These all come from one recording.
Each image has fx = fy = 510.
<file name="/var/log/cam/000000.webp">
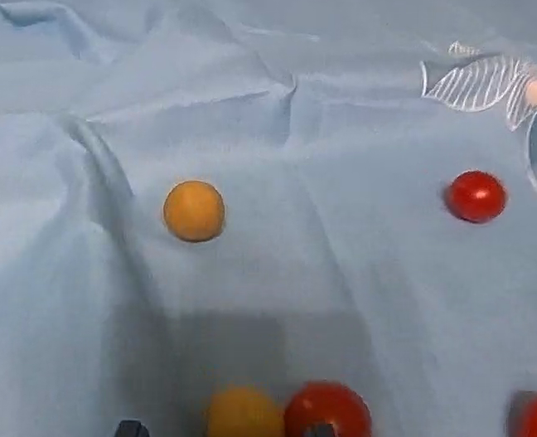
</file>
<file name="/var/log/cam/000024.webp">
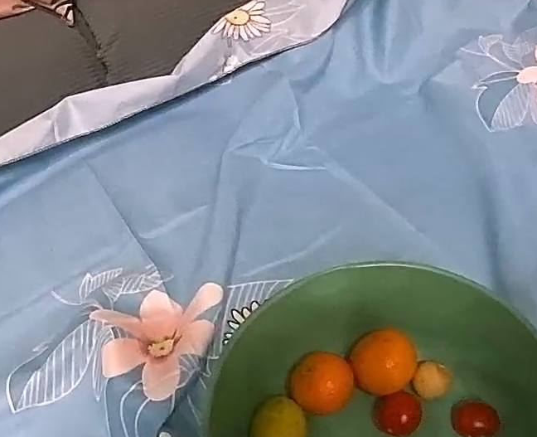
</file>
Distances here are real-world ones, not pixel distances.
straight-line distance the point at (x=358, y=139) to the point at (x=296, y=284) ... 27.4 centimeters
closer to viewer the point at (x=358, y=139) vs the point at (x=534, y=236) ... the point at (x=534, y=236)
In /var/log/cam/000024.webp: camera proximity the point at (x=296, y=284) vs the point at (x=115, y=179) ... the point at (x=296, y=284)
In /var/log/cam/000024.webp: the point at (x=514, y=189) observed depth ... 47.4 centimeters
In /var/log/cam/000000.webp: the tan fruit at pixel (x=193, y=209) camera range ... 20.7 centimeters
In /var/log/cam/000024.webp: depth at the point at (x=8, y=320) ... 39.3 centimeters
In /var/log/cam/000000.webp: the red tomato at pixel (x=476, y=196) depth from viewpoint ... 23.3 centimeters
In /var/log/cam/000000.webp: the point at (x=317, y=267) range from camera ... 21.4 centimeters
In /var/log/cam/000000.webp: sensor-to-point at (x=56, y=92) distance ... 28.2 centimeters
